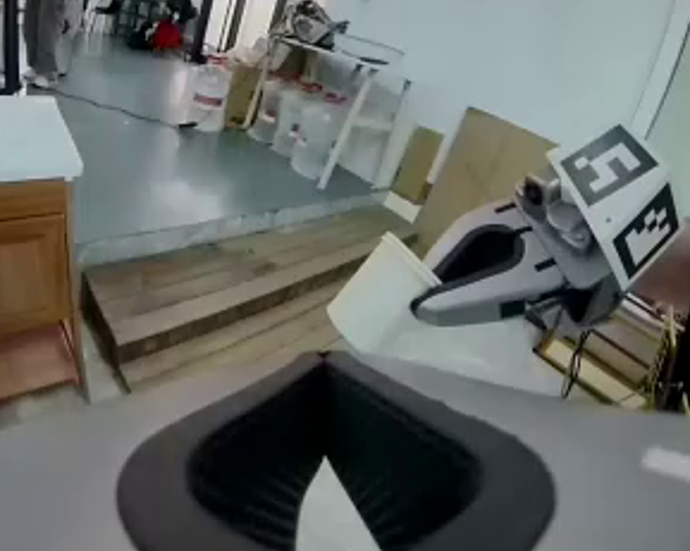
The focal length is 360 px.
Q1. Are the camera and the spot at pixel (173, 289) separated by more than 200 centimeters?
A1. No.

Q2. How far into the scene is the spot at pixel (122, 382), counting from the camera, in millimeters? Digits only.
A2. 1000

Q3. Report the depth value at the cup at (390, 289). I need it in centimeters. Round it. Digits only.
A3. 28

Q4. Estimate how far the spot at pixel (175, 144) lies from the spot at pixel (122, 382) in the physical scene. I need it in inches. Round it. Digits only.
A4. 57

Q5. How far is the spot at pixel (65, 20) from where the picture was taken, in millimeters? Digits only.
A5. 1648

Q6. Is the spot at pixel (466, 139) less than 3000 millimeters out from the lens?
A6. Yes.

